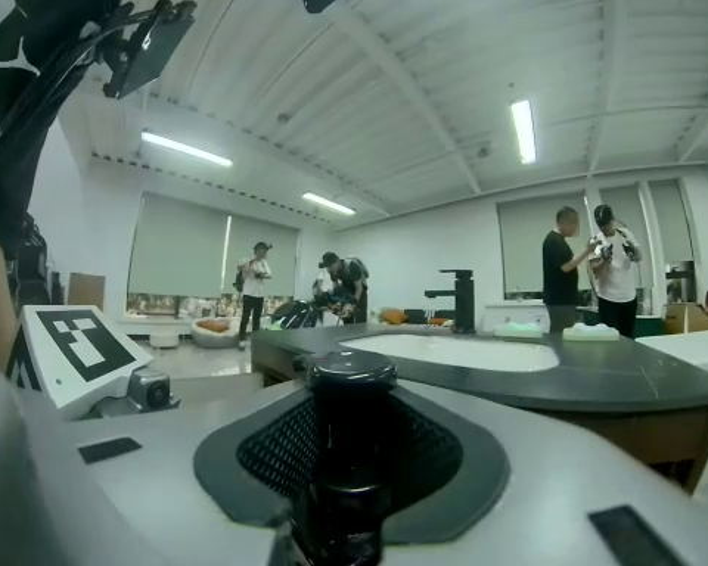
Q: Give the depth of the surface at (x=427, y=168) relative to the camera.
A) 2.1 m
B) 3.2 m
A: B
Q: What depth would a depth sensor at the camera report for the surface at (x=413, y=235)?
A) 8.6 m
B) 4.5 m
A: B
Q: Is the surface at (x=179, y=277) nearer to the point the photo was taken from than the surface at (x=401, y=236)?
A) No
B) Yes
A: B
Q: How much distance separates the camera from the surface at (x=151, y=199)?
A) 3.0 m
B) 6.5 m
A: A
